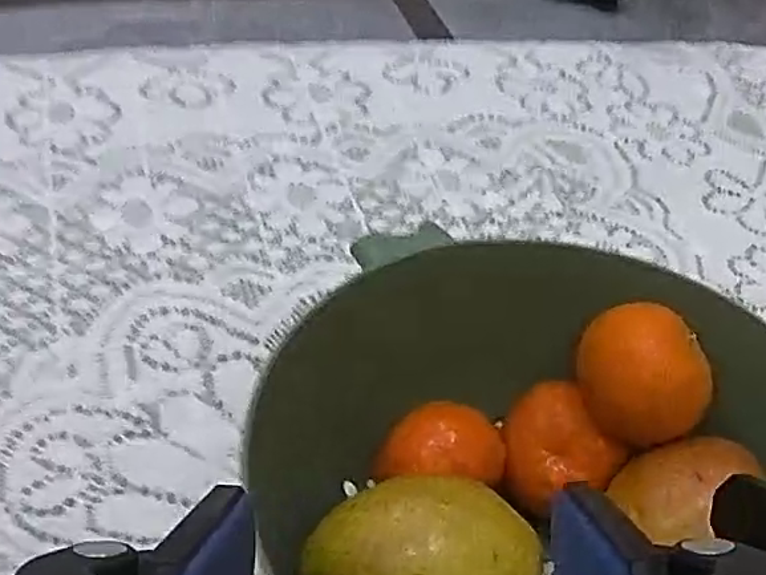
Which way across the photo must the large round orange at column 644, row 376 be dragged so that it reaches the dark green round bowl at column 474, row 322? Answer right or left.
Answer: left
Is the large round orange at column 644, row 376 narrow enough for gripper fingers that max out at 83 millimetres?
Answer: yes
